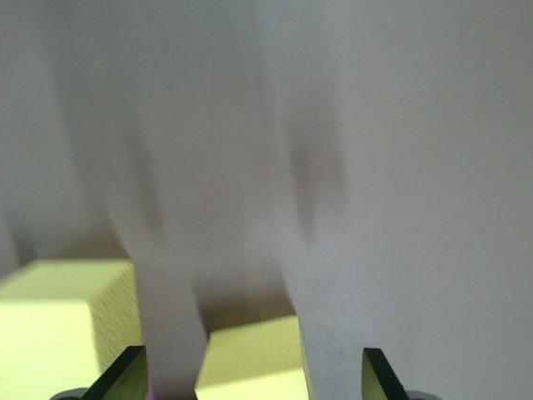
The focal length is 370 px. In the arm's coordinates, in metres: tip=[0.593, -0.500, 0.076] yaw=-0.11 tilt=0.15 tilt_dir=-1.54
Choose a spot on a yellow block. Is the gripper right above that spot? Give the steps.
Yellow block: pixel (53, 325)
Going straight down, the gripper lands at: (259, 294)
Error right in the picture ≈ -0.096 m
Error up in the picture ≈ 0.016 m (as if seen from straight overhead; perspective puts the point's pixel below the landing spot)
Picture right, in the arm's axes = (cos(yaw), sin(yaw)) = (cos(-0.11), sin(-0.11)) = (0.994, -0.110)
Picture up, in the arm's axes = (-sin(yaw), cos(yaw)) = (0.110, 0.994)
Move = error right · picture right + error up · picture up = -0.096 · (0.994, -0.110) + 0.016 · (0.110, 0.994) = (-0.094, 0.026) m
New position = tip + move = (0.593, -0.500) + (-0.094, 0.026) = (0.499, -0.474) m
Distance to move = √((-0.094)² + 0.026²) = 0.098 m
Lined up (within 0.02 m)? 0.098 ≥ 0.02, so no
